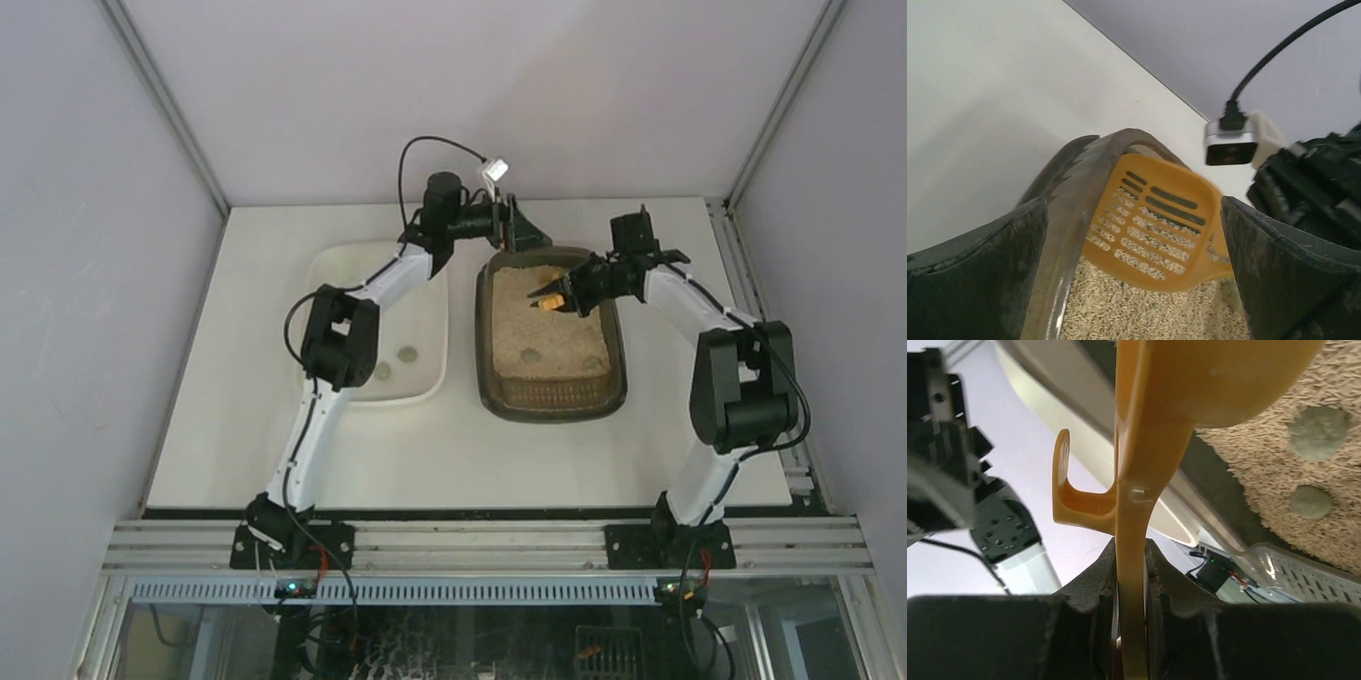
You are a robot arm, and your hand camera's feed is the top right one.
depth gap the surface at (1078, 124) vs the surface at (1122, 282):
8 centimeters
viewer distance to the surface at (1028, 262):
12 centimeters
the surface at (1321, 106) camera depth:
61 centimeters
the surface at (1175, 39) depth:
57 centimeters
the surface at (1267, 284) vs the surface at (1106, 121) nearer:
the surface at (1267, 284)
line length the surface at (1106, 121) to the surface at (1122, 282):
21 centimeters
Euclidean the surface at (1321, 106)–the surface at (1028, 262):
68 centimeters
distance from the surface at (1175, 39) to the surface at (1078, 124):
32 centimeters
